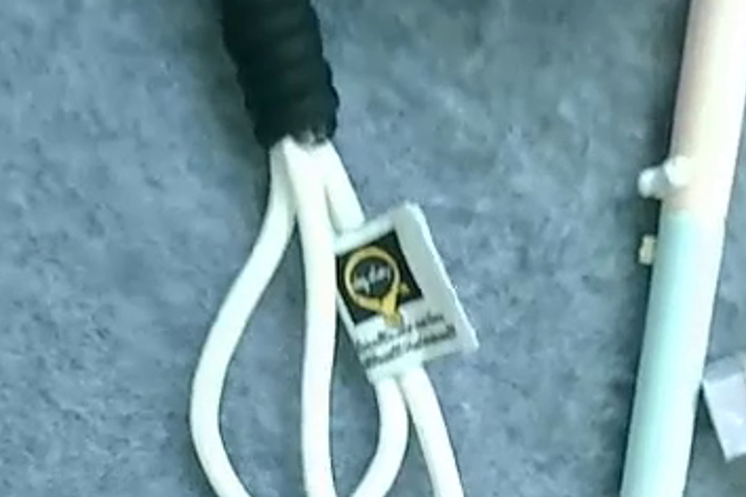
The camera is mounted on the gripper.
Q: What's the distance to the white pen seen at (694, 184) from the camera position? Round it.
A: ~7 in
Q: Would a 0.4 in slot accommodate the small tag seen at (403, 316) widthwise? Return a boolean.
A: false
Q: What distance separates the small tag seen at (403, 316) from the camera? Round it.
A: ~7 in
